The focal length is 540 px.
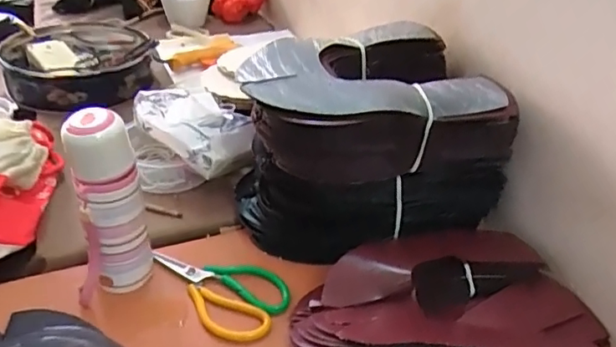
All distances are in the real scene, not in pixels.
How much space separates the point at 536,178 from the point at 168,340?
1.541 ft

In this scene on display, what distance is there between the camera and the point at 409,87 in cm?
58.3

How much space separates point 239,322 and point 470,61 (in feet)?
1.512

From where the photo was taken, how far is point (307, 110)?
0.538 metres

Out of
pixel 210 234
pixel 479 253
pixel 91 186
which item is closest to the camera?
pixel 91 186

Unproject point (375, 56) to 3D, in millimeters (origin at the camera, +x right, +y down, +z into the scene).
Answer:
(82, -143, 664)

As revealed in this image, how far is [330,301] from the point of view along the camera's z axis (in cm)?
57.4

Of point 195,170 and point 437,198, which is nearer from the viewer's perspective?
point 437,198

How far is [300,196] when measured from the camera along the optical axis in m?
0.629

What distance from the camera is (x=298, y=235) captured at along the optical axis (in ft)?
2.142

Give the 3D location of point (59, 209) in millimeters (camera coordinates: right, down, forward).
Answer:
(-317, 46, 692)

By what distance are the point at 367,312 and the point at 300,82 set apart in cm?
25.0

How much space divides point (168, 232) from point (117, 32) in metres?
0.523

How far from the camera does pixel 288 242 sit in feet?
2.166

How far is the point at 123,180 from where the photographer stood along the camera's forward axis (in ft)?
1.772

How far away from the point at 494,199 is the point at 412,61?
19.6 centimetres

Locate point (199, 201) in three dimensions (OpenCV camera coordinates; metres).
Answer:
(-0.147, 0.038, 0.739)

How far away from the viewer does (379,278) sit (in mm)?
575

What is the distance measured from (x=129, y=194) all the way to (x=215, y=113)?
19.9 centimetres

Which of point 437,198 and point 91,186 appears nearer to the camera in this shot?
point 91,186

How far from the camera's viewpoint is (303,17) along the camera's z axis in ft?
4.184

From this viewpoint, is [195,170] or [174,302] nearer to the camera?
[174,302]

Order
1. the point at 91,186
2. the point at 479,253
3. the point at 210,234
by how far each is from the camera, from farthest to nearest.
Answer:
the point at 210,234
the point at 479,253
the point at 91,186
